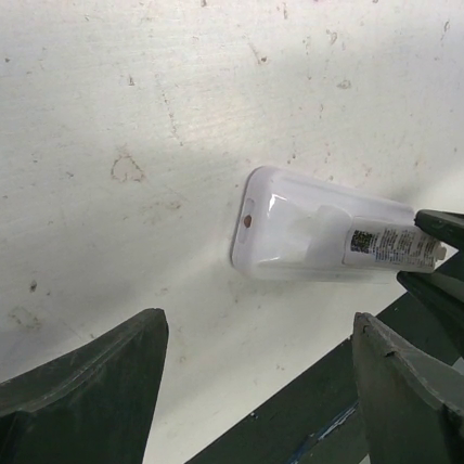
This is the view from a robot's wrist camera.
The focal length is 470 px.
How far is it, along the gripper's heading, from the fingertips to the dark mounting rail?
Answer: 3.8 cm
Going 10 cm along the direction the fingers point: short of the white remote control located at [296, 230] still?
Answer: no
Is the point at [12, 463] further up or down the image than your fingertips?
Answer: down
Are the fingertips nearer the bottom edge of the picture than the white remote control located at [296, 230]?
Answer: yes
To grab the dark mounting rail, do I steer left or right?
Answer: right
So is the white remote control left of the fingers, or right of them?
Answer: right
